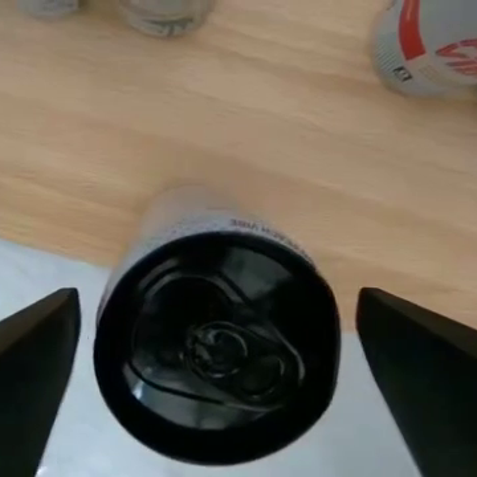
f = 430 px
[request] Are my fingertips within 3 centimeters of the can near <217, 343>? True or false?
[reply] true
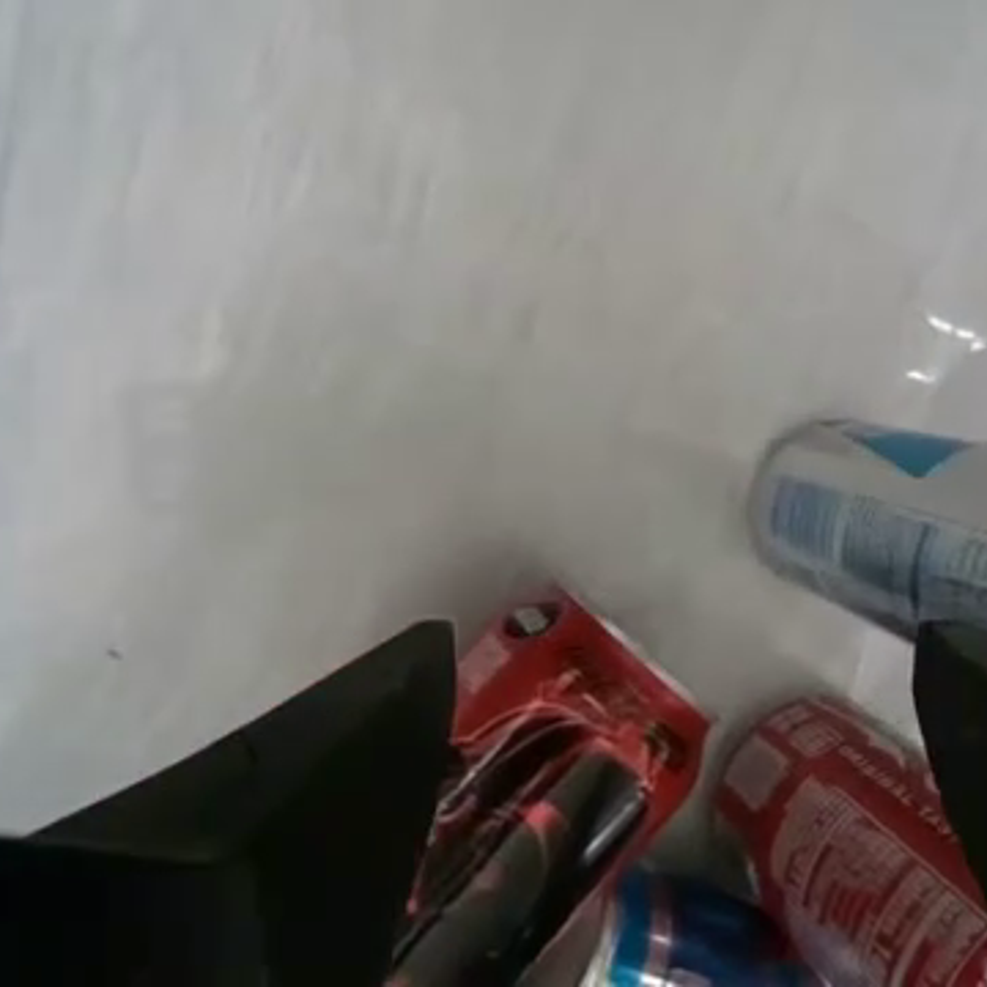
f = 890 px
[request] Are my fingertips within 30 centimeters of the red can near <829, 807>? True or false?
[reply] true
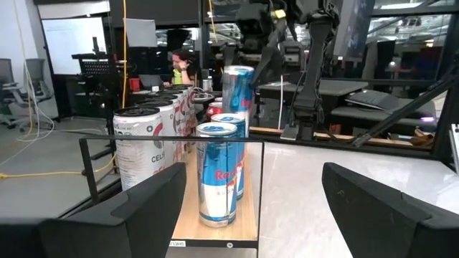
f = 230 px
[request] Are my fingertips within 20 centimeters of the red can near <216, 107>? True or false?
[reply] false
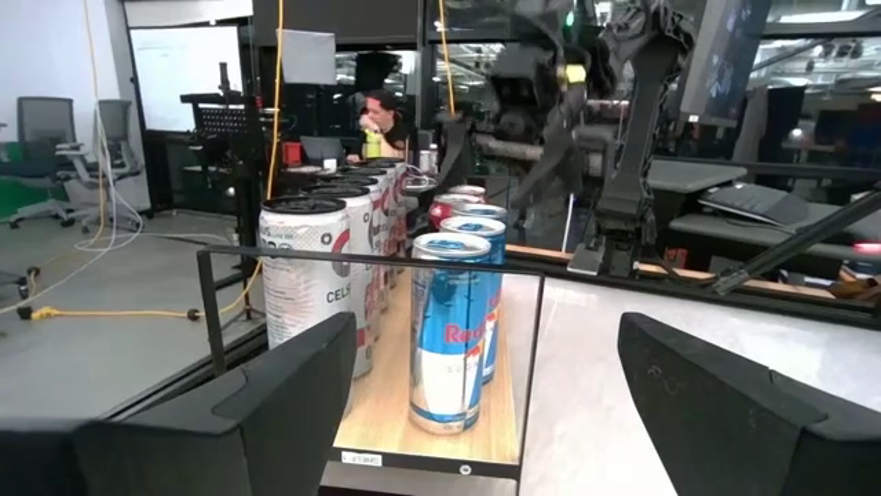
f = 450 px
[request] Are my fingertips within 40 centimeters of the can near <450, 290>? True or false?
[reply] true
